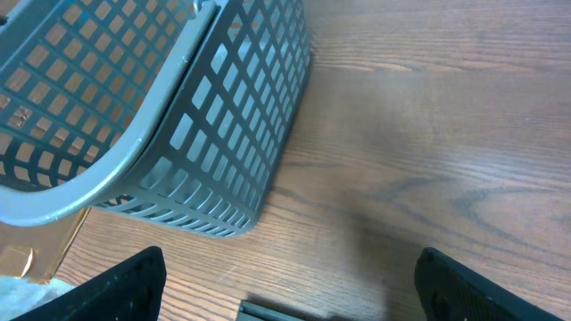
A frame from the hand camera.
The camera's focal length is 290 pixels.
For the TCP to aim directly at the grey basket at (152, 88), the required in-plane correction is 8 centimeters left and 3 centimeters up.
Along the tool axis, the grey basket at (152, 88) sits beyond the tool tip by 10 centimeters.
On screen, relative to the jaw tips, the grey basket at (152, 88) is higher.
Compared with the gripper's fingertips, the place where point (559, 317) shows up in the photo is lower.
